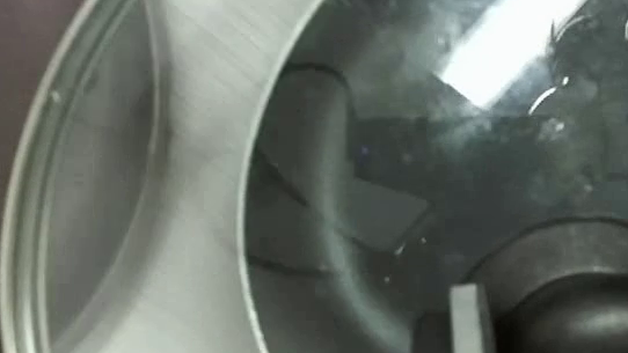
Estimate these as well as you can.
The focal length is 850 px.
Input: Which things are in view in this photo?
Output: A glass lid with a metal rim and a rounded black part
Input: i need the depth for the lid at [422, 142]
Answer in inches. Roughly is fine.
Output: 8 inches
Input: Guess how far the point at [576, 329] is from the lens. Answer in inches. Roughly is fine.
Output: 6 inches
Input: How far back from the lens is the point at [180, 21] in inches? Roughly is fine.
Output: 15 inches
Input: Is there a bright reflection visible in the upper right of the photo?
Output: Yes, there is.
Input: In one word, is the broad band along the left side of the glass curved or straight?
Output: Curved
